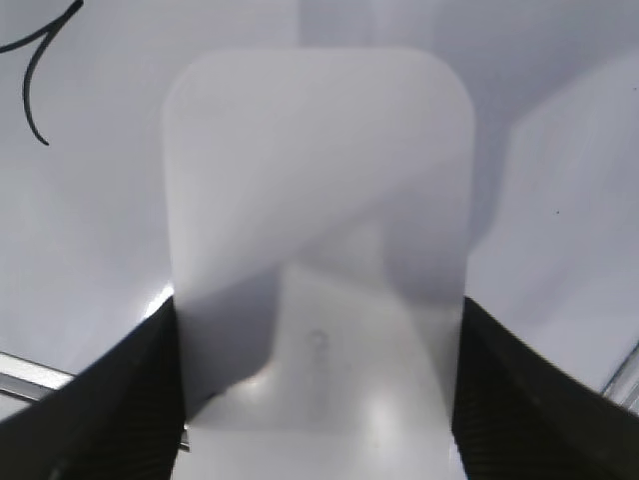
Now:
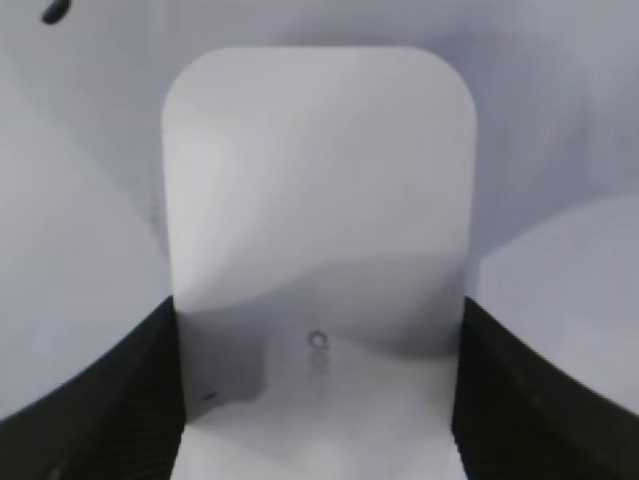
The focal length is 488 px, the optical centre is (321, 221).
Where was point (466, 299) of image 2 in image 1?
on the gripper
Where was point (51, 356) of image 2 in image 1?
out of view
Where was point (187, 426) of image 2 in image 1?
moved
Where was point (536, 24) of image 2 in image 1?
out of view
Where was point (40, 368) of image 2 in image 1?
out of view
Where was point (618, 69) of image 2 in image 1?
out of view
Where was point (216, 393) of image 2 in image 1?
moved
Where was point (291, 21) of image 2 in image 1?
out of view
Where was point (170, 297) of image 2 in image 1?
on the gripper
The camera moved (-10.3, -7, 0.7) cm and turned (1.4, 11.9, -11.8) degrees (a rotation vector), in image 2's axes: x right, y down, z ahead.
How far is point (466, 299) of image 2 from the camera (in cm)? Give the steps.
In image 1: it moves with the camera, so can't triangulate
Estimated depth ≈ 11.1 cm
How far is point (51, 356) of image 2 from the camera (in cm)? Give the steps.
In image 1: out of view, so can't triangulate
Estimated depth ≈ 16.2 cm
